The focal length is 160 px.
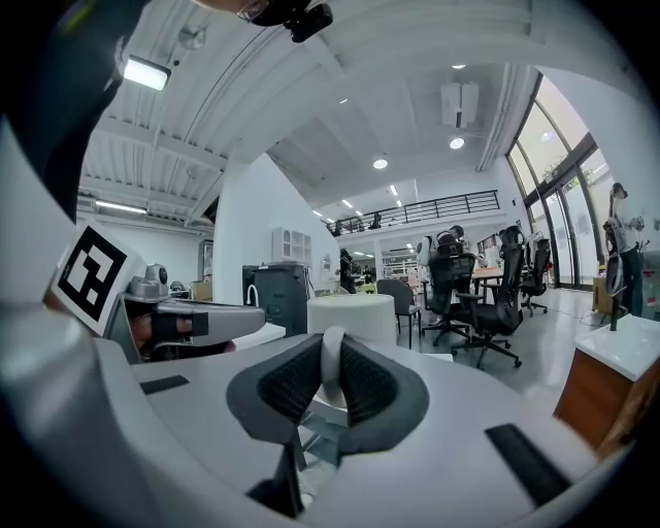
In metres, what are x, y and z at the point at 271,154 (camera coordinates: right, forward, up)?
(-2.439, 5.378, 4.291)

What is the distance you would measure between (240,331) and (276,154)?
7.182 meters

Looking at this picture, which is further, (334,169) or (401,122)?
(334,169)

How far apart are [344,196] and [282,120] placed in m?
6.364

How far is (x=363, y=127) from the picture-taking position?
4.268 meters

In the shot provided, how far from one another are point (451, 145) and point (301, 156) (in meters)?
5.499

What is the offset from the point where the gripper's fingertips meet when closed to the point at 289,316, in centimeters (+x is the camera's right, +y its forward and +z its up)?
(-41.7, 136.2, -50.3)

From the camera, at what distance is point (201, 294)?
1.885 meters

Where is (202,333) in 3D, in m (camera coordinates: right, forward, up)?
(-0.099, 0.093, -0.056)

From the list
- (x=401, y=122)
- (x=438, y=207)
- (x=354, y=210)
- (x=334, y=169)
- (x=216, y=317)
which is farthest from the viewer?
(x=354, y=210)

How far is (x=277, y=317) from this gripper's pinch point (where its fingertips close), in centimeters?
158.8

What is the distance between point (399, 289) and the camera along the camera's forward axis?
5.071 feet

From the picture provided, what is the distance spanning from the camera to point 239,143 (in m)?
1.509

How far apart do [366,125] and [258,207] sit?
455.2 cm

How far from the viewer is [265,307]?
1.554 m

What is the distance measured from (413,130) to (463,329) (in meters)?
5.917

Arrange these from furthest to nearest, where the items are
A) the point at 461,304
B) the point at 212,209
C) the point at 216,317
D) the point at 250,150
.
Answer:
the point at 212,209
the point at 250,150
the point at 461,304
the point at 216,317

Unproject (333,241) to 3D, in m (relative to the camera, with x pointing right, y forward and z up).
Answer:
(0.055, 5.330, 0.630)

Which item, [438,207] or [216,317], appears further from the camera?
[438,207]

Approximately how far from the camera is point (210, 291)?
78.00 inches

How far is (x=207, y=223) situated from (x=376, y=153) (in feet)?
20.418

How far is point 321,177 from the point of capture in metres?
7.056

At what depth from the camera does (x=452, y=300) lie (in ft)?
4.568

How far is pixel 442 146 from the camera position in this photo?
4.294 metres

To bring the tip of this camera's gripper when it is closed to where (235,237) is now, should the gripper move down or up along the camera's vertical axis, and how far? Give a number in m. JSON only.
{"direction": "up", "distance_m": 0.301}

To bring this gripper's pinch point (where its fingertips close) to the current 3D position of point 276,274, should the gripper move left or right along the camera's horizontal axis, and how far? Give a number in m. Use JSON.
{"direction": "left", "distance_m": 0.563}
